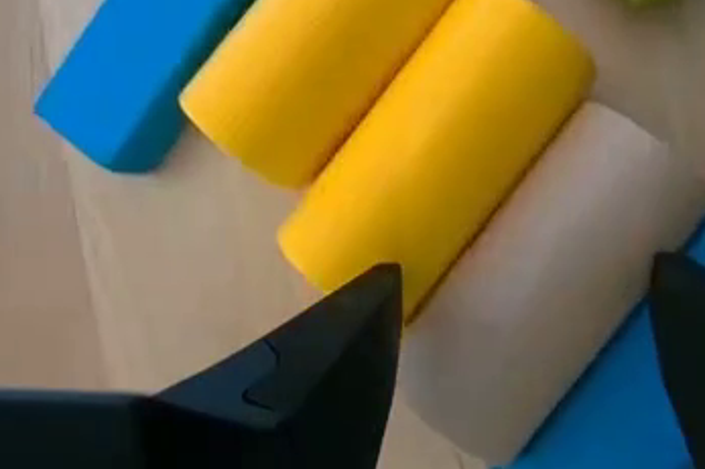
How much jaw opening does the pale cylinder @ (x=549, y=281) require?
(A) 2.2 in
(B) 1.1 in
(B)
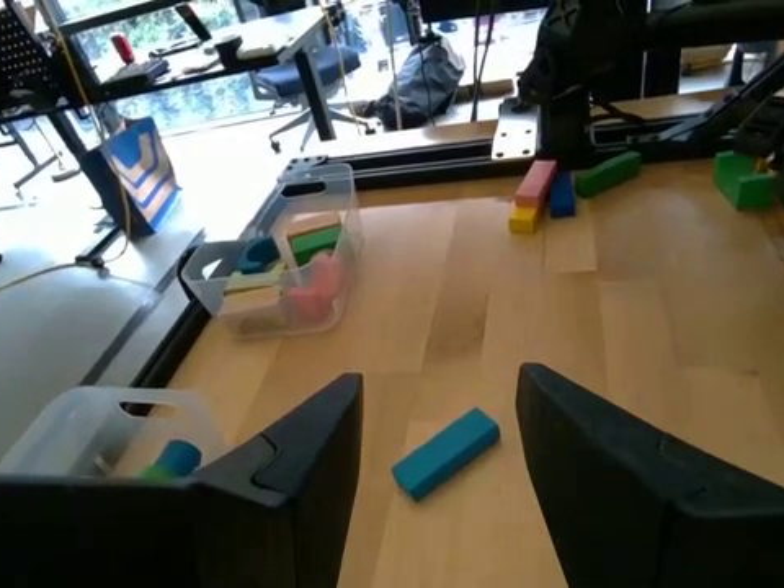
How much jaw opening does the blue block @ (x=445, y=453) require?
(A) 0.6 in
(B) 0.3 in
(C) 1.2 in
(C)
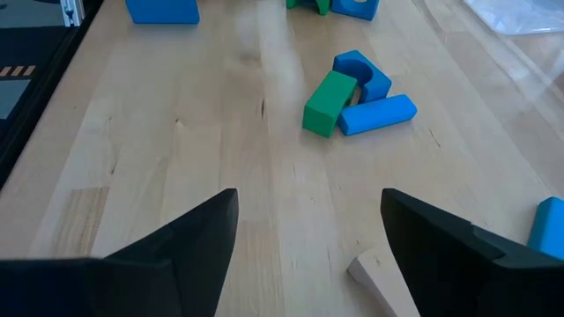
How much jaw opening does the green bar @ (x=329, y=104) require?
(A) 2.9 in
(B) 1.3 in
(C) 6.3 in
(B)
